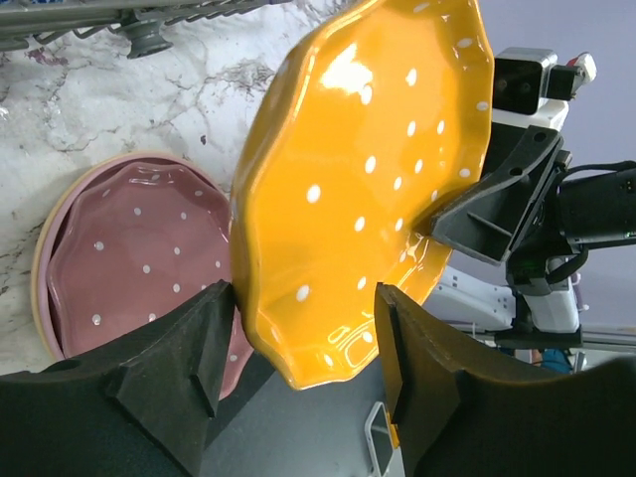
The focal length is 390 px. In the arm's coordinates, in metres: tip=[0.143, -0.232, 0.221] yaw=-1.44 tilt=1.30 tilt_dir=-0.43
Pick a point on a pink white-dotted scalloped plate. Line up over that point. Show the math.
Pink white-dotted scalloped plate: at (142, 238)
Going straight down, the gripper lands at: (60, 287)
Gap right in the picture ~ 0.067 m
Gap up in the picture ~ 0.035 m
Picture right, in the arm's axes = (cos(yaw), sin(yaw)) = (cos(-1.44), sin(-1.44)) = (0.130, -0.991)
Picture up, in the arm's axes = (-sin(yaw), cos(yaw)) = (0.991, 0.130)
Move = gap right * picture right + gap up * picture up = 0.067 * (0.130, -0.991) + 0.035 * (0.991, 0.130) = (0.043, -0.062) m
Goal = tip + move = (0.143, -0.232) + (0.043, -0.062) = (0.186, -0.294) m
Distance to move = sqrt(0.043**2 + (-0.062)**2) = 0.075 m
Lined up before moving (within 0.02 m)? 0.075 >= 0.02, so no
